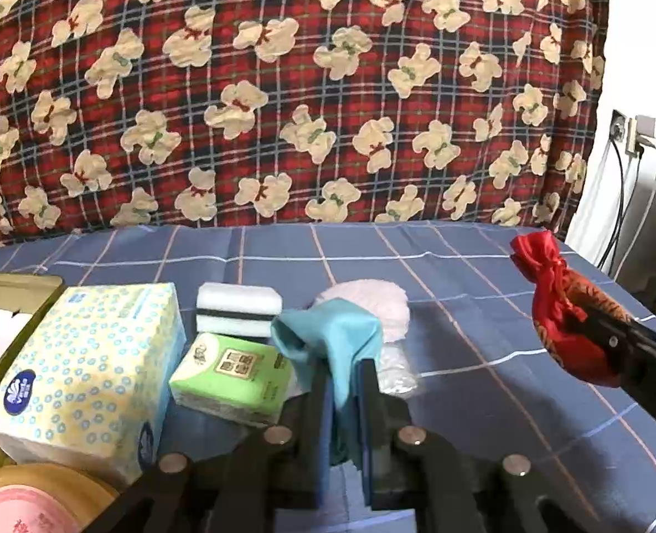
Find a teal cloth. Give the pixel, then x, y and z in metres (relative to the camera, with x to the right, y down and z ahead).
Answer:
[333, 337], at (0.002, 0.024, 0.112)

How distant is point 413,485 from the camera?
0.199 ft

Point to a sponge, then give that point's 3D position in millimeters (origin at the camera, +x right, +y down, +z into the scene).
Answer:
[239, 310], at (-58, 28, 216)

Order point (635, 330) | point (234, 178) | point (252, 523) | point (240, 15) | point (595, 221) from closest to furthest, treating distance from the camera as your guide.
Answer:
point (252, 523)
point (635, 330)
point (240, 15)
point (234, 178)
point (595, 221)

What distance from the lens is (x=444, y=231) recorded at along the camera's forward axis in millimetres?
473

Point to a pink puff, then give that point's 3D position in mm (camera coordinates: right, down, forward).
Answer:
[383, 304], at (38, 26, 229)

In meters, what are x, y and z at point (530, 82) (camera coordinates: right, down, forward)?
(0.329, -0.313, 0.426)

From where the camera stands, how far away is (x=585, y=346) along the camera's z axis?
0.13 meters

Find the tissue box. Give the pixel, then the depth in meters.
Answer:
(89, 376), 0.125 meters

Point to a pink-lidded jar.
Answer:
(12, 531)

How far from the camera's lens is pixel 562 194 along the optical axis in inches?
19.92

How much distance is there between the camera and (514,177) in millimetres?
499

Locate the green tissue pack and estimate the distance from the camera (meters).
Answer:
(233, 376), 0.176 meters

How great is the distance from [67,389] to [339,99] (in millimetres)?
411

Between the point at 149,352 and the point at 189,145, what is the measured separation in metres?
0.30

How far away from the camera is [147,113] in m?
0.33

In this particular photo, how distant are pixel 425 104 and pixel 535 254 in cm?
32.2

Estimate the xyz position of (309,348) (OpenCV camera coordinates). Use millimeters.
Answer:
(-7, 29, 117)

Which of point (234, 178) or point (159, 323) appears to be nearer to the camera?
point (159, 323)

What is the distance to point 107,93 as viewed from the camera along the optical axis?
0.30 meters

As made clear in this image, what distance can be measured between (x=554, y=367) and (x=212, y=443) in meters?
0.27

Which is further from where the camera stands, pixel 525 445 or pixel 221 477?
pixel 525 445

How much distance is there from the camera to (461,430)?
0.18 m
